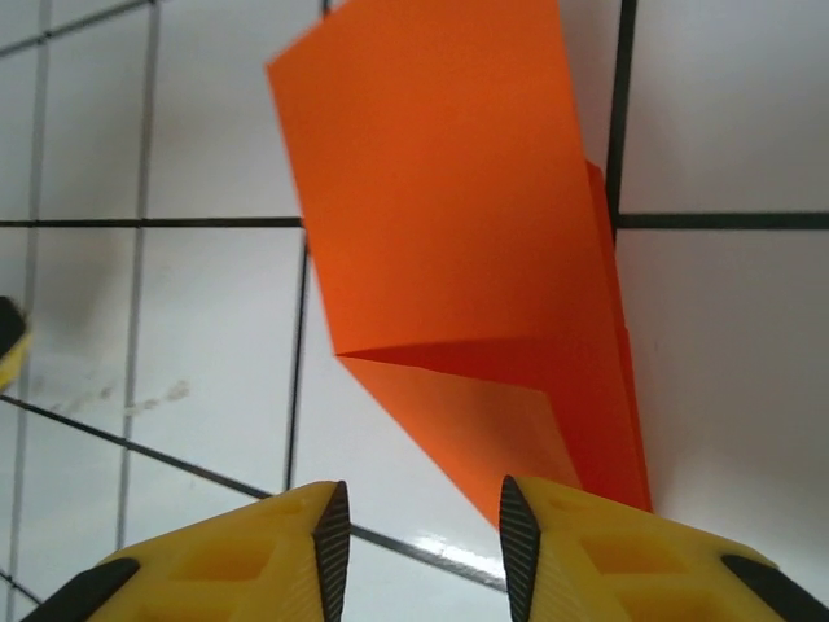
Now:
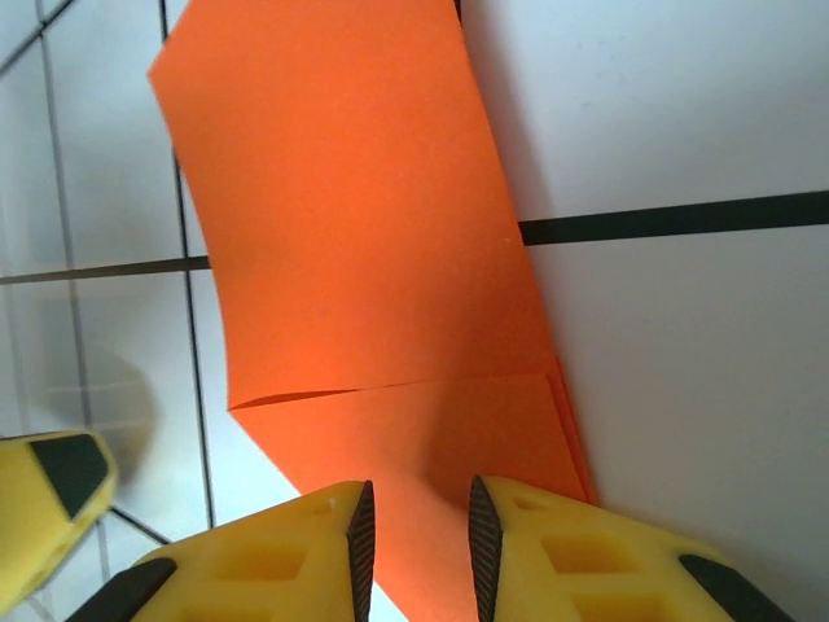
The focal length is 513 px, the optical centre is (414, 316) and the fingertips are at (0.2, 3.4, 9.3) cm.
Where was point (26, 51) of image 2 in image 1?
[124, 12]
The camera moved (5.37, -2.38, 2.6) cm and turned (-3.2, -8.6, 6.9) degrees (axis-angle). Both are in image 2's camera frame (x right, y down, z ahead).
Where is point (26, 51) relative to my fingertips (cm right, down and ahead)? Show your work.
Match in image 1: (124, 12)
Lens distortion: small
With the camera's turn undone = (124, 12) rotated by (3.2, 8.6, -6.9) degrees = (177, 28)
Shift in x = 177 − 26 = 151 px
Pixels from centre = 177 − 414 = -237 px
Depth = (focal length × move right − pixels from centre × move ahead) / shift = (513 × 5.37 − (-237) × 2.6) / 151 = (2754.81 − (-616.2)) / 151 = 3371.01 / 151 = 22.3 cm
Right of the camera ≈ -17.0 cm
Down from the camera ≈ -11.7 cm
Offset = (right, down, depth) − fingertips = (-17.0, -11.7, 22.3) − (0.2, 3.4, 9.3) = (-17.2, -15.1, 13.0) cm
Between the fingers? no
